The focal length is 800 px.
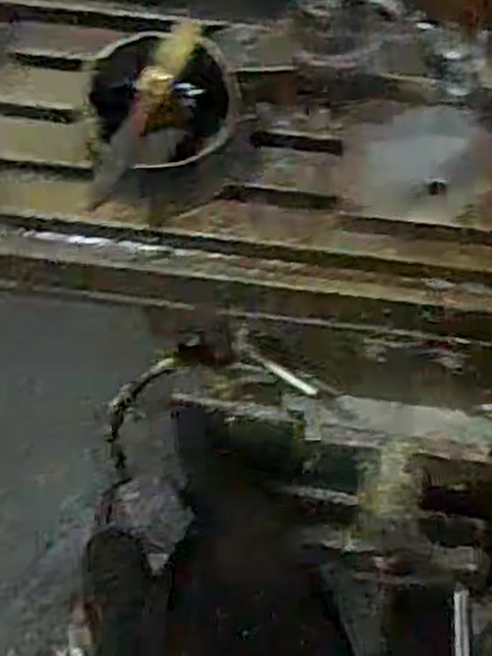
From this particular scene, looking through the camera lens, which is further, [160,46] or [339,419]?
[339,419]

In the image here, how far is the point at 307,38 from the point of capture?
553 millimetres

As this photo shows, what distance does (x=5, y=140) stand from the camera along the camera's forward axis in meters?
0.564

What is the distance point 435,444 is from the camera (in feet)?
2.107

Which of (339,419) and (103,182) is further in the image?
(339,419)

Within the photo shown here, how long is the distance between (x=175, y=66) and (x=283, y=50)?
0.078 metres

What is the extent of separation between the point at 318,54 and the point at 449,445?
32.3cm

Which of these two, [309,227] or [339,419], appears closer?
[309,227]

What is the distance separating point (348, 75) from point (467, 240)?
0.145 meters

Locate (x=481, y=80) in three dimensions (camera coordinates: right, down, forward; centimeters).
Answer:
(16.4, -17.2, 53.4)

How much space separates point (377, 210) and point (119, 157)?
0.172 m

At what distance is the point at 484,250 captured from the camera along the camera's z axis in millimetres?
517

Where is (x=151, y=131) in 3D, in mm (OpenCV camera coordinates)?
(-60, -128, 522)

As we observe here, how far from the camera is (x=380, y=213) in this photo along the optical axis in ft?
1.748

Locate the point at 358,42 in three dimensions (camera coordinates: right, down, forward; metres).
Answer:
(0.079, -0.199, 0.543)

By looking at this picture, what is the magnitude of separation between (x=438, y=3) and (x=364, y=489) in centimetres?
37.4

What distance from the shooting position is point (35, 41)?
64.1 centimetres

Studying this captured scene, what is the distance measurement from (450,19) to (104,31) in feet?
0.928

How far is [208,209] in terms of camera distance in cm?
55.1

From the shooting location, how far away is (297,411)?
659 millimetres

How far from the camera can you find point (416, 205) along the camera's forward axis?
1.740 feet
